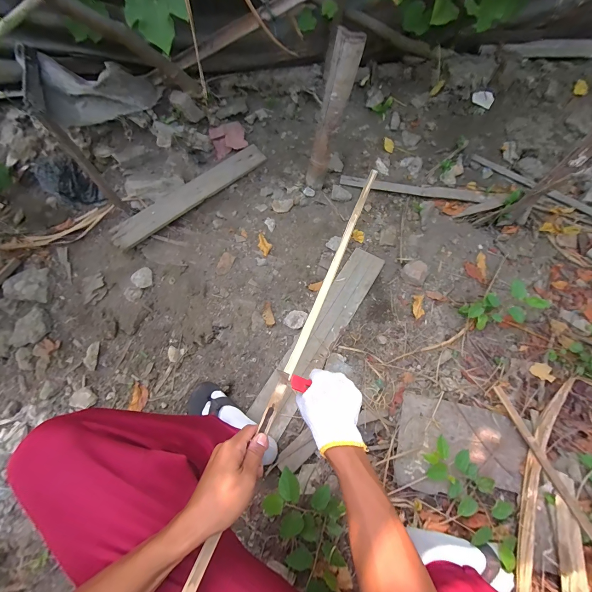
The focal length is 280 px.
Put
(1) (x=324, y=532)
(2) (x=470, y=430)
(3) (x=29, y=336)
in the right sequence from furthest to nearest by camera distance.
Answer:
(3) (x=29, y=336) → (2) (x=470, y=430) → (1) (x=324, y=532)

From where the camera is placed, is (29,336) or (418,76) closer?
(29,336)

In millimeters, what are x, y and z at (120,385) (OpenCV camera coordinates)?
(-507, 259, 801)

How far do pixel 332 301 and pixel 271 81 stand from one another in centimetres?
85.8

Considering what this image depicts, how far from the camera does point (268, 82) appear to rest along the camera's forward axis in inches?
40.61

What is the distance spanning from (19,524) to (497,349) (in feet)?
4.272

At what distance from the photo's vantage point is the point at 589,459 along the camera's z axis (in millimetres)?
649

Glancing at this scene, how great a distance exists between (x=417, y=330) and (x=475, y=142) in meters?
0.743

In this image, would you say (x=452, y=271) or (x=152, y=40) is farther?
(x=452, y=271)

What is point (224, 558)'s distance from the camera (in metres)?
0.377

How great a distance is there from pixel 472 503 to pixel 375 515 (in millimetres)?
428

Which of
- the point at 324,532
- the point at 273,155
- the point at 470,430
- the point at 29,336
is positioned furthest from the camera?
the point at 273,155

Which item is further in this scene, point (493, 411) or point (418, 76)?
point (418, 76)

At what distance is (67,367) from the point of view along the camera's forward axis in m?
0.817

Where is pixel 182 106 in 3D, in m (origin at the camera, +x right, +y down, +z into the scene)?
(-0.412, -0.685, 1.006)

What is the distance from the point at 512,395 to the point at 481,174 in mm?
754

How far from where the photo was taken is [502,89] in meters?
0.988

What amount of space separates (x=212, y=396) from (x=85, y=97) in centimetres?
105.6

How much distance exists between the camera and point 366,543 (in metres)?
0.330

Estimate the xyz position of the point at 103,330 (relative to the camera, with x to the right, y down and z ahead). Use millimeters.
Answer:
(-583, 105, 841)

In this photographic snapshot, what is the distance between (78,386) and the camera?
80.1cm

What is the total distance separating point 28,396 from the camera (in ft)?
2.611

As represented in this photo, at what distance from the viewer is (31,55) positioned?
0.880m
